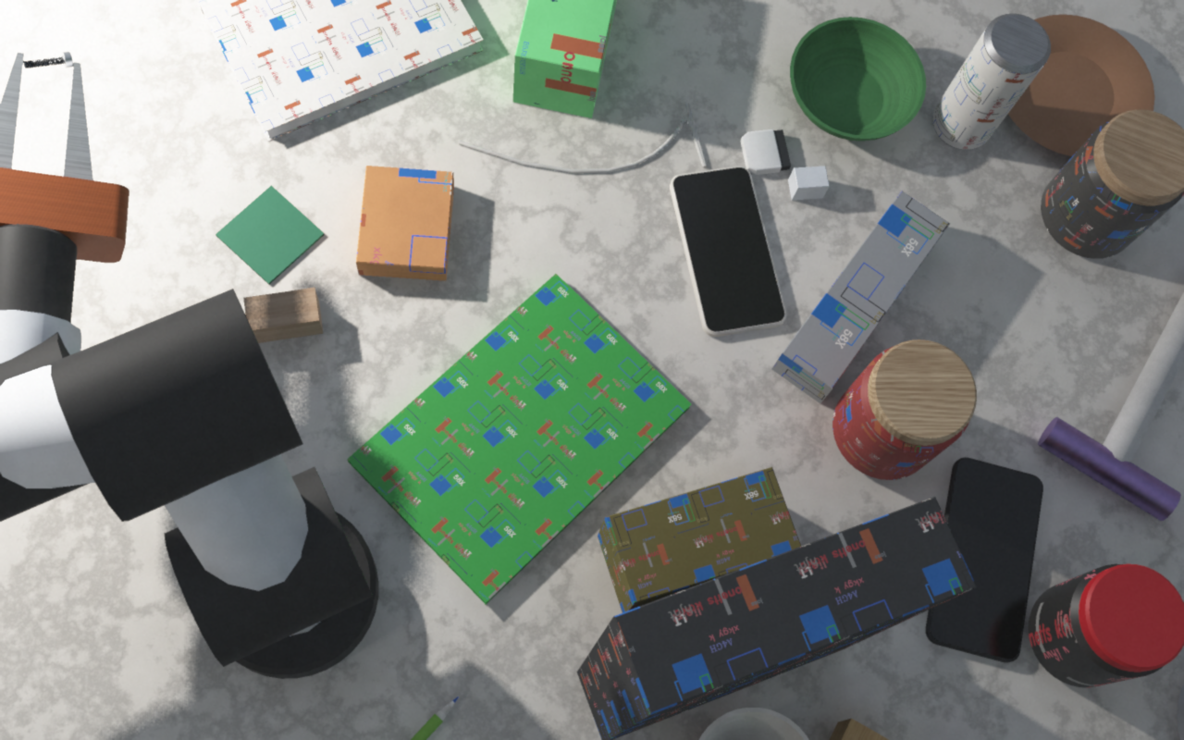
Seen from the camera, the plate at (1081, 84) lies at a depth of 1.184 m.
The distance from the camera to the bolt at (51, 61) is 0.932 m.
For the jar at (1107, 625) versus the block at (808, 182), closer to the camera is the jar.
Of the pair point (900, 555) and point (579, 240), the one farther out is point (579, 240).
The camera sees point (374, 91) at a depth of 1.125 m.
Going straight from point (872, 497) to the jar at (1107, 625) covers 0.200 m.
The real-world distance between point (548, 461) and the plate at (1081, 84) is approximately 0.585 m.
